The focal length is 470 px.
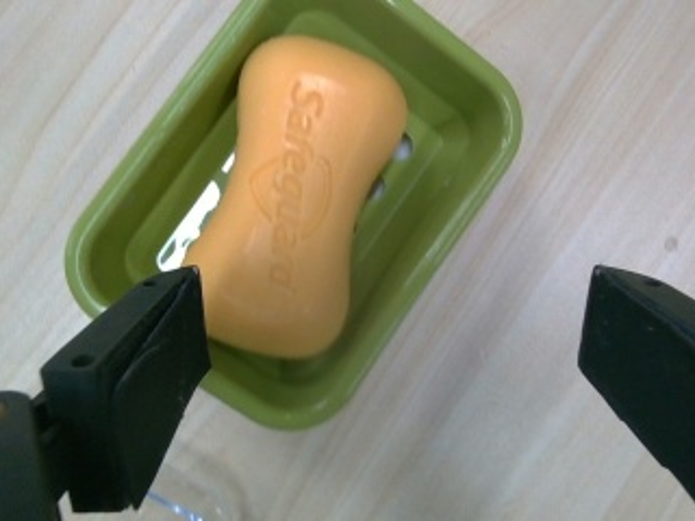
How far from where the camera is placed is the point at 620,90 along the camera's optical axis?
18.7 cm

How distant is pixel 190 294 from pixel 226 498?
115 millimetres

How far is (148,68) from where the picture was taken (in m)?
0.160

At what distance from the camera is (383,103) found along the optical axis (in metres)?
0.134

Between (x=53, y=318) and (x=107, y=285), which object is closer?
(x=107, y=285)

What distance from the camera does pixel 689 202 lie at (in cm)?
19.3

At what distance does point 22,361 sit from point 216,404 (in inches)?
2.60

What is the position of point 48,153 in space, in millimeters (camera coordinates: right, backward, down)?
(-100, -156, -36)

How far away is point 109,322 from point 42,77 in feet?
0.413

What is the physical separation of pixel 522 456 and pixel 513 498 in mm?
17

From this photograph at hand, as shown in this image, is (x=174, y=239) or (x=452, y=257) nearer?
(x=174, y=239)

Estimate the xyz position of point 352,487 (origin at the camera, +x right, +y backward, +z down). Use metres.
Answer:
(0.002, -0.177, 0.086)

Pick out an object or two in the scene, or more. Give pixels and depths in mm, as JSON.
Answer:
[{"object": "green rectangular plastic soap dish", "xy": [472, 98], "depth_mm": 152}]

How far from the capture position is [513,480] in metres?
0.186

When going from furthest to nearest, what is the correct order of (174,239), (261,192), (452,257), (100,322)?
(452,257)
(174,239)
(261,192)
(100,322)

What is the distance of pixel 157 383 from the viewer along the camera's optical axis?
0.076 m

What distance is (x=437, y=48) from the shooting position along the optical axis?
0.471 feet

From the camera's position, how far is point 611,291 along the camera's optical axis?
88 mm
